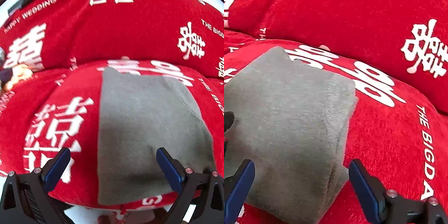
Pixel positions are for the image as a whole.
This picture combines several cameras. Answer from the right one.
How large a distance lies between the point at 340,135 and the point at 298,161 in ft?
0.202

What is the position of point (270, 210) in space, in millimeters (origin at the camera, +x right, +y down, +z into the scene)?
(-60, 97, 126)

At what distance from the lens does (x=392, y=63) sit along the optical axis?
49.1 centimetres

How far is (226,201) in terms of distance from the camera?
5.5cm

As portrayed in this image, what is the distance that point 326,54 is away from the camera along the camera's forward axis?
1.665 feet

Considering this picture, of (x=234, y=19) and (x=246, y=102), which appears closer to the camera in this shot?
(x=246, y=102)

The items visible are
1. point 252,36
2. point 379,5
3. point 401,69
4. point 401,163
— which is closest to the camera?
point 401,163

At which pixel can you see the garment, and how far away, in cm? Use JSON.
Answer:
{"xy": [284, 112], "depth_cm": 19.4}

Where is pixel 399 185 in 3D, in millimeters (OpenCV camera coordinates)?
(106, 111, 220)

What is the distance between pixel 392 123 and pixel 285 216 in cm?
26.2

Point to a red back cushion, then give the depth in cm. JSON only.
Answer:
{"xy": [357, 9], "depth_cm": 41.8}

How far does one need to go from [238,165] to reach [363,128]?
0.207 meters

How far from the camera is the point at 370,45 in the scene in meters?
0.471

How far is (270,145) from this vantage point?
161 millimetres

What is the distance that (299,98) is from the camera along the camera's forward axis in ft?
0.718

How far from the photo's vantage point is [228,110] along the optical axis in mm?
169

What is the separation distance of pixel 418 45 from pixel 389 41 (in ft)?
0.329

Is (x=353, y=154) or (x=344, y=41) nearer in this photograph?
(x=353, y=154)

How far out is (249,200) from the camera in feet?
0.417
